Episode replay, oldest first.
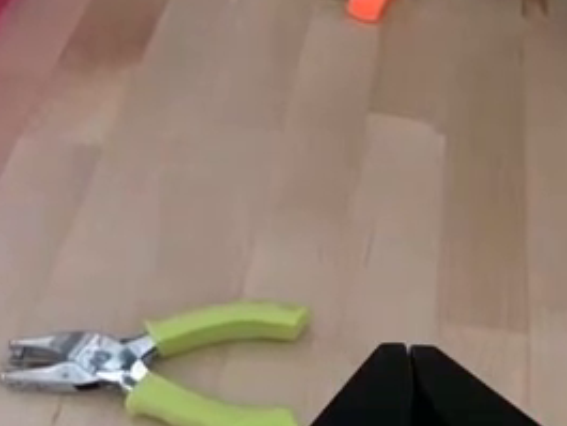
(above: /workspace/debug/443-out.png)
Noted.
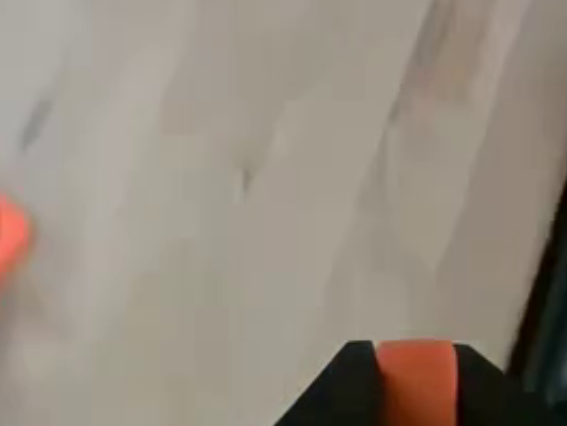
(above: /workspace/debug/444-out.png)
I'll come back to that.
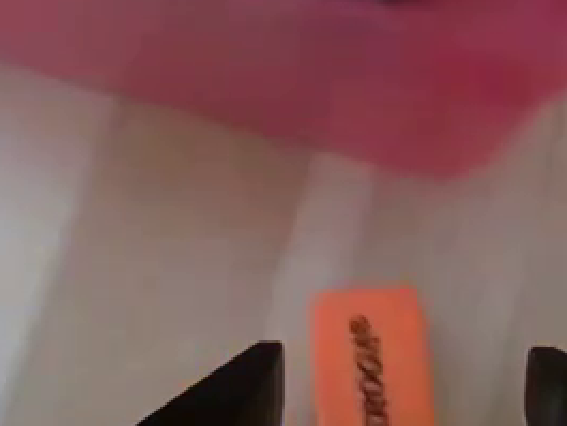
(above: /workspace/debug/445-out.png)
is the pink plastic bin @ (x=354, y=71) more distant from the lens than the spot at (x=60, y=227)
Nope.
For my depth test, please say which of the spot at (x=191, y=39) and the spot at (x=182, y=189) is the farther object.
The spot at (x=182, y=189).
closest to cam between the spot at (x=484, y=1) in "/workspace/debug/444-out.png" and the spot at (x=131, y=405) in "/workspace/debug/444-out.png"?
The spot at (x=131, y=405) in "/workspace/debug/444-out.png".
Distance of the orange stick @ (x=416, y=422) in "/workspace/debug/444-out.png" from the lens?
8.5cm.
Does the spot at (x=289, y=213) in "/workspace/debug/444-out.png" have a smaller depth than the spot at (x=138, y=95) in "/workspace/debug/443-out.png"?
Yep.
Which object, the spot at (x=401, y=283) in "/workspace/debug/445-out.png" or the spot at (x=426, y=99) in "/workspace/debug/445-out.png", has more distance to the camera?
The spot at (x=401, y=283) in "/workspace/debug/445-out.png".
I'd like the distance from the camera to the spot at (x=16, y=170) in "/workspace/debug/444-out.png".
28.9cm.
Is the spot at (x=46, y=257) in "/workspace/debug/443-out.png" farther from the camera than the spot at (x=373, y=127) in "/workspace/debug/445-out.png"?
Yep.
